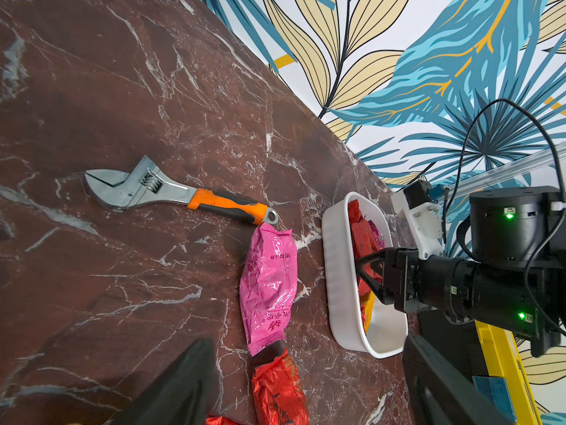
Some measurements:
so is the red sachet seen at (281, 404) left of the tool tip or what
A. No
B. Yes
B
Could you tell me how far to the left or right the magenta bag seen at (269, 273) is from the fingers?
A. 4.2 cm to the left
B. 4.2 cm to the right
A
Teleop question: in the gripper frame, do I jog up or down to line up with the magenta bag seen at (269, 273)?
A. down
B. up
A
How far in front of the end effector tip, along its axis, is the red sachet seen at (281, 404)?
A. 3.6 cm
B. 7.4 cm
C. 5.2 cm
B
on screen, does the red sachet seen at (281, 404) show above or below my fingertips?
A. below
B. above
A
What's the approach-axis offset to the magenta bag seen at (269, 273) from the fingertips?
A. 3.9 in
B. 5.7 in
B
